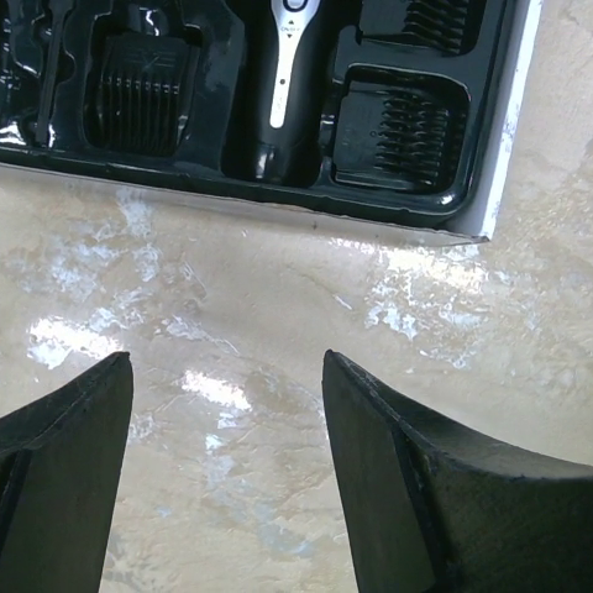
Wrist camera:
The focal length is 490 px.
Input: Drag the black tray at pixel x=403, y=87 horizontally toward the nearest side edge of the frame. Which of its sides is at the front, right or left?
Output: right
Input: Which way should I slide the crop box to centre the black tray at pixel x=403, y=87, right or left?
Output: right
